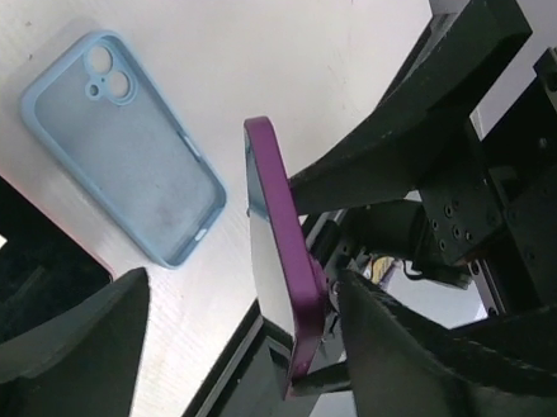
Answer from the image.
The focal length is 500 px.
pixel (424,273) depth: 46.7cm
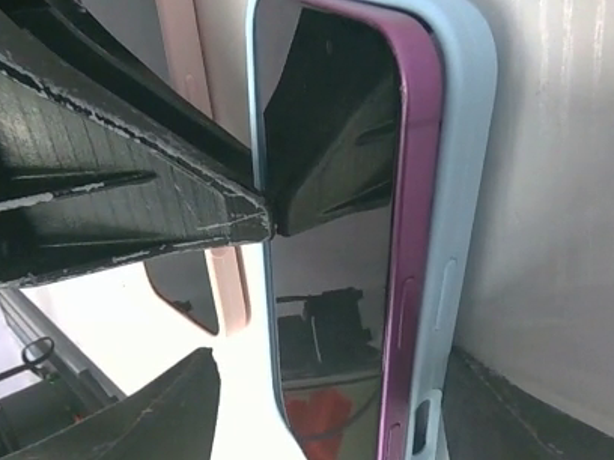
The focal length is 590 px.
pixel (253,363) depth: 24.2cm
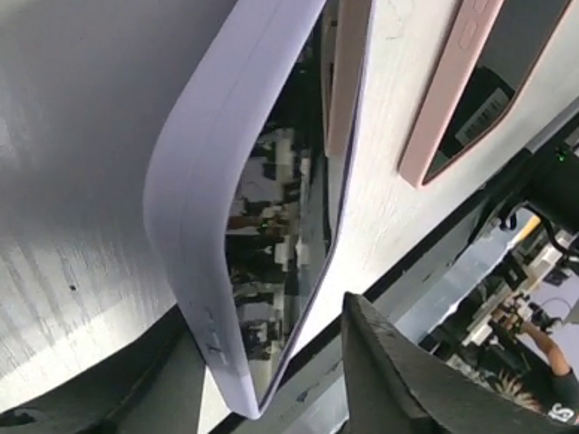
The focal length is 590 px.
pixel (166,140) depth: 7.1cm
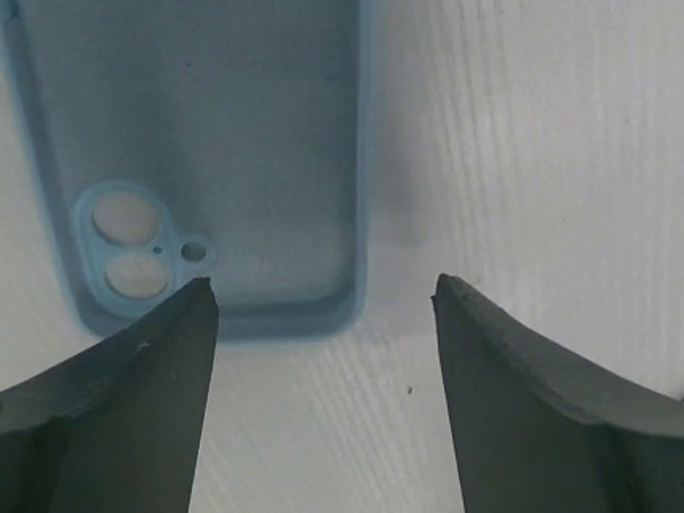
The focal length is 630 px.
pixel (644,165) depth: 15.7cm
